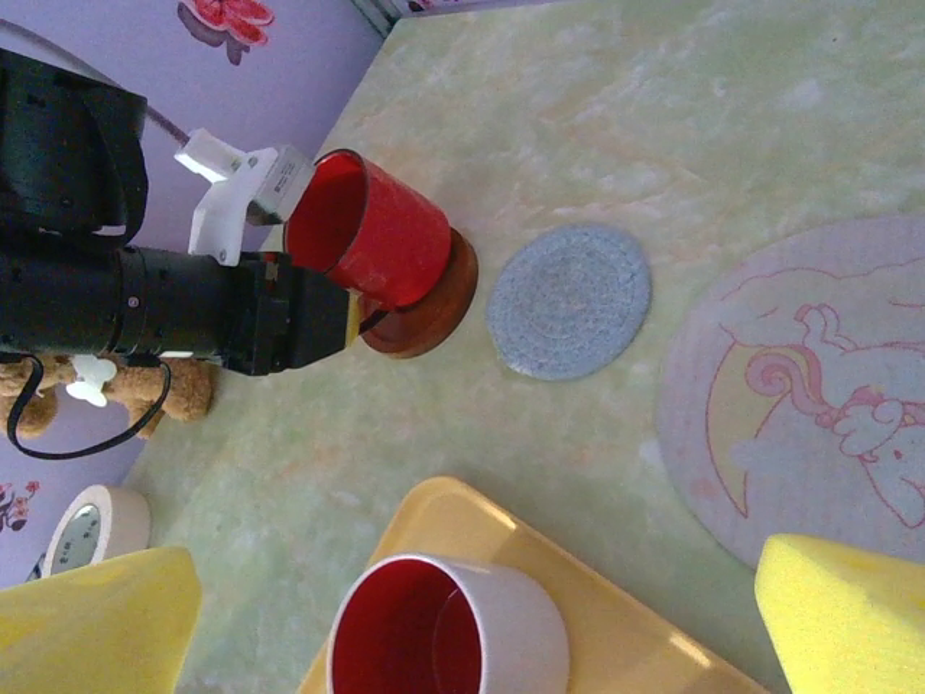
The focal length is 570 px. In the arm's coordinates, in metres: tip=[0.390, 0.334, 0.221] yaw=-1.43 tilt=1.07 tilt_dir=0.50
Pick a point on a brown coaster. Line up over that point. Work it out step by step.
Brown coaster: at (434, 302)
Spot straight below the gripper: (739, 626)
Offset right in the picture ~ -0.147 m
Offset up in the picture ~ 0.214 m
Picture right, in the arm's axes = (cos(yaw), sin(yaw)) = (cos(-1.43), sin(-1.43)) = (0.140, -0.990)
Picture up, in the arm's axes = (-sin(yaw), cos(yaw)) = (0.990, 0.140)
Move = offset right * picture right + offset up * picture up = -0.147 * (0.140, -0.990) + 0.214 * (0.990, 0.140) = (0.191, 0.175) m
Goal = tip + move = (0.390, 0.334) + (0.191, 0.175) = (0.581, 0.509) m
Length of the move = sqrt(0.191**2 + 0.175**2) = 0.259 m
Lined up already (within 0.02 m)? 0.259 >= 0.02, so no
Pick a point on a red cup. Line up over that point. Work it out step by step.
Red cup: at (380, 239)
Spot straight below the gripper: (739, 626)
Offset right in the picture ~ -0.138 m
Offset up in the picture ~ 0.219 m
Picture right, in the arm's axes = (cos(yaw), sin(yaw)) = (cos(-1.43), sin(-1.43)) = (0.140, -0.990)
Picture up, in the arm's axes = (-sin(yaw), cos(yaw)) = (0.990, 0.140)
Move = offset right * picture right + offset up * picture up = -0.138 * (0.140, -0.990) + 0.219 * (0.990, 0.140) = (0.197, 0.167) m
Goal = tip + move = (0.390, 0.334) + (0.197, 0.167) = (0.587, 0.501) m
Length of the move = sqrt(0.197**2 + 0.167**2) = 0.258 m
Lined up already (within 0.02 m)? 0.258 >= 0.02, so no
